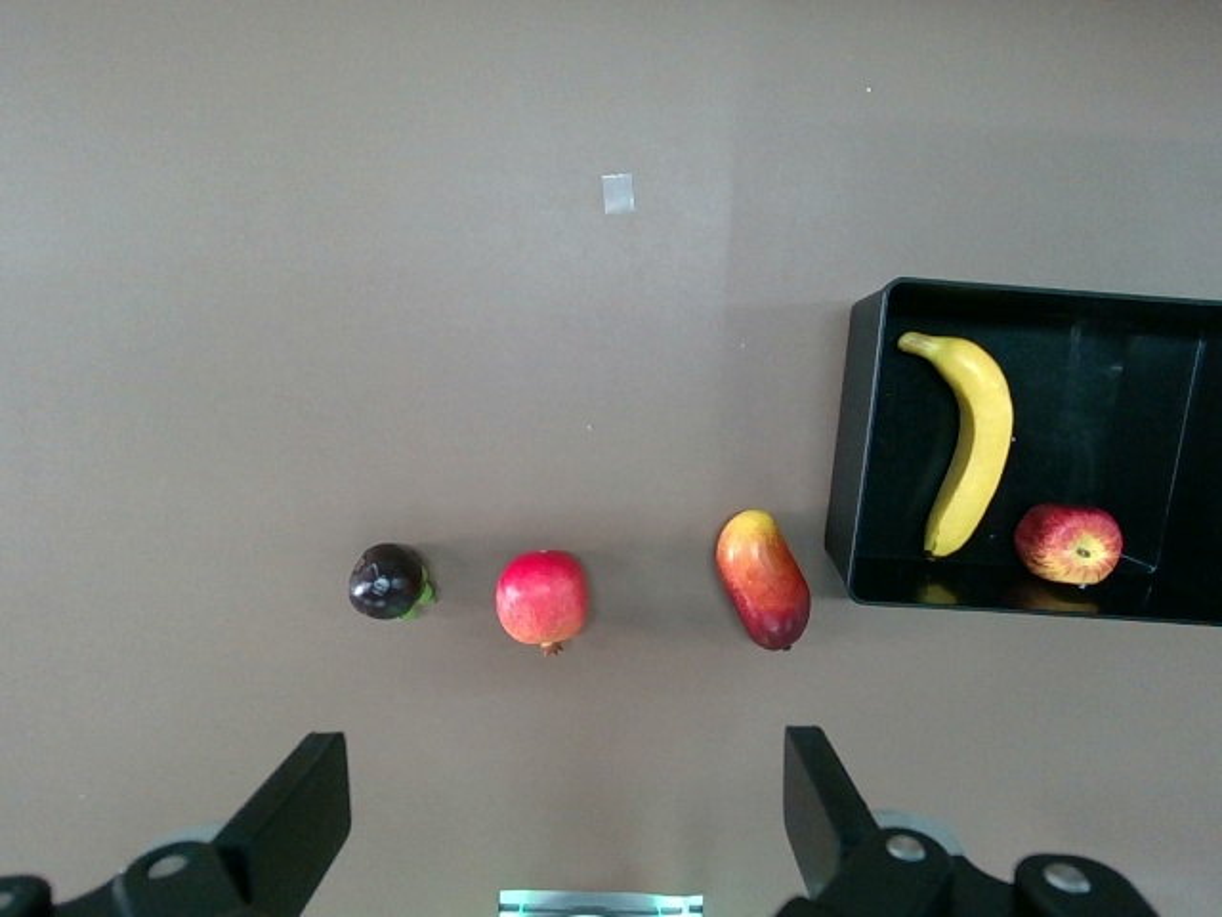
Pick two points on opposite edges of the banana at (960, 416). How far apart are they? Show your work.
Actual size ≈ 16.0 cm
Opposite edges: (950, 337), (975, 530)
Size in pixels = sqrt((975 - 950)^2 + (530 - 337)^2) = 195 px
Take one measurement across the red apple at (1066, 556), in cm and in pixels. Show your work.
Actual size ≈ 6.3 cm
Opposite edges: (1064, 584), (1071, 506)
Size in pixels = sqrt((1071 - 1064)^2 + (584 - 506)^2) = 78 px
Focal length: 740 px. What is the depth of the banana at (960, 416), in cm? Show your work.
Depth = focal length * actual size / size in pixels = 740 * 16.0 / 195 = 60.7 cm
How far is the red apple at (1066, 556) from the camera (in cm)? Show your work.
Depth = focal length * actual size / size in pixels = 740 * 6.3 / 78 = 59.8 cm
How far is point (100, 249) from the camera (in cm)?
60.5
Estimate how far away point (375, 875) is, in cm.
70.9
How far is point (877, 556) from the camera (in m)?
0.651
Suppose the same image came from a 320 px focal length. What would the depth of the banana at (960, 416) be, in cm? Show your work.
Depth = focal length * actual size / size in pixels = 320 * 16.0 / 195 = 26.3 cm
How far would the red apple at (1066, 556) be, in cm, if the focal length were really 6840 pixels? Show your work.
Depth = focal length * actual size / size in pixels = 6840 * 6.3 / 78 = 552.5 cm
